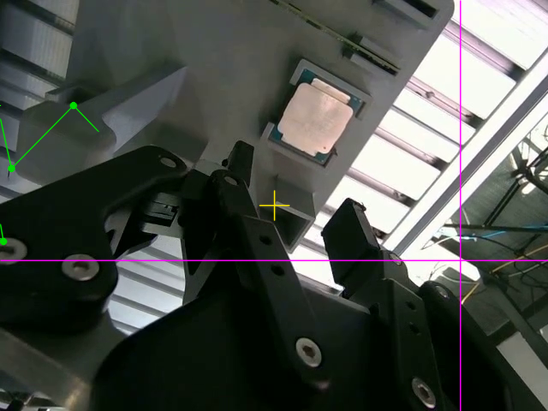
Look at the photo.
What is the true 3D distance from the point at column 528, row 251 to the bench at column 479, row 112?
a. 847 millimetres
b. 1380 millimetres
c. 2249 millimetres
b
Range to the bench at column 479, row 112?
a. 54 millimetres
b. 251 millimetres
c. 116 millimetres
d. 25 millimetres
b
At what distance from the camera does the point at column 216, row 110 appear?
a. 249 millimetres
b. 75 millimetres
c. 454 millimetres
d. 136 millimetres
a
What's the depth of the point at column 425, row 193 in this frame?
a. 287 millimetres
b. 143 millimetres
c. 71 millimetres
a
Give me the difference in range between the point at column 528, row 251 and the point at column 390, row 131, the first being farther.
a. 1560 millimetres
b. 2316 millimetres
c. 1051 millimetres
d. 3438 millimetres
c
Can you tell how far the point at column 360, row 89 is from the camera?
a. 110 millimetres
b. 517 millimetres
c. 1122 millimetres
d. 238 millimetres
d
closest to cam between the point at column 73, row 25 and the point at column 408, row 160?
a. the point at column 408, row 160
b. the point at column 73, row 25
b
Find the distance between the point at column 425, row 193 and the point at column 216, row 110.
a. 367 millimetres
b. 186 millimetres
b
